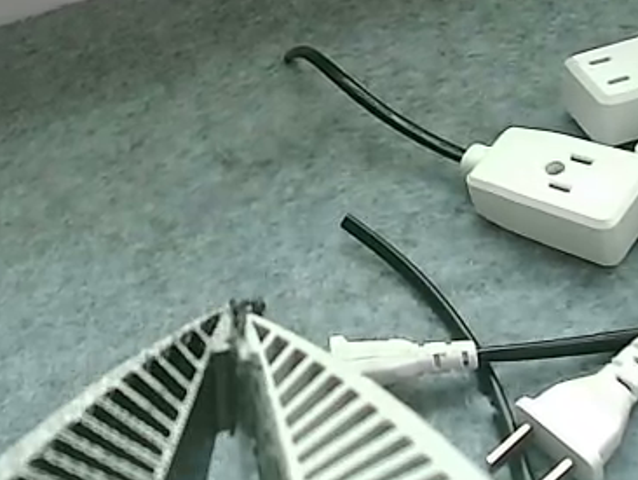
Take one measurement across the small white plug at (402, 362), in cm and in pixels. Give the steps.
Real span: about 1.1 cm
Edges: (402, 380), (404, 338)
Apparent span = sqrt((404 - 402)^2 + (380 - 338)^2) = 42 px
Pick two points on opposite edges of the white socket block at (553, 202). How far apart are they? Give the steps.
Real span: about 3.3 cm
Edges: (541, 240), (575, 138)
Apparent span = sqrt((575 - 541)^2 + (240 - 138)^2) = 108 px
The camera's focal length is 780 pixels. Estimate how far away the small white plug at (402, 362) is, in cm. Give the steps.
Depth = focal length * real span / apparent span = 780 * 1.1 / 42 = 20.4 cm
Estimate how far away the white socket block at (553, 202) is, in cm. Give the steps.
Depth = focal length * real span / apparent span = 780 * 3.3 / 108 = 23.8 cm
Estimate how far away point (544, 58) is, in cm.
29.9
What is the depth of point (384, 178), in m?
0.281
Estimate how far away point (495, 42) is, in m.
0.315
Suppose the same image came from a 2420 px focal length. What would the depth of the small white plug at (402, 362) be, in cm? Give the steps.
Depth = focal length * real span / apparent span = 2420 * 1.1 / 42 = 63.4 cm
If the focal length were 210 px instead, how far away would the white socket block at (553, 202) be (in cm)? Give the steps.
Depth = focal length * real span / apparent span = 210 * 3.3 / 108 = 6.4 cm
